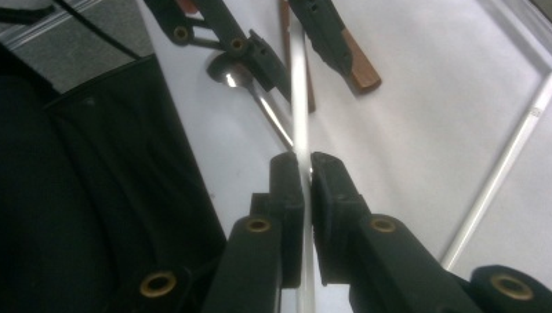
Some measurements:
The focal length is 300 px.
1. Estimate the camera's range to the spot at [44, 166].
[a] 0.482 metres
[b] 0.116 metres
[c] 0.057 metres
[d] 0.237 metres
[d] 0.237 metres
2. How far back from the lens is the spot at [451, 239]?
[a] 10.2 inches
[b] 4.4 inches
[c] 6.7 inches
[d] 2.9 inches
[c] 6.7 inches
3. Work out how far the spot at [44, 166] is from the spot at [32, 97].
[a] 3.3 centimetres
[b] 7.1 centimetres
[b] 7.1 centimetres
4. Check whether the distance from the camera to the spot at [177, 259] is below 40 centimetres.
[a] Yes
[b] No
[a] Yes
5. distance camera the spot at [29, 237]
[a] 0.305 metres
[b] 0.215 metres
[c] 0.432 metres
[b] 0.215 metres
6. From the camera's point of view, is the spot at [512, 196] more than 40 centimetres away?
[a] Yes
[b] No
[b] No
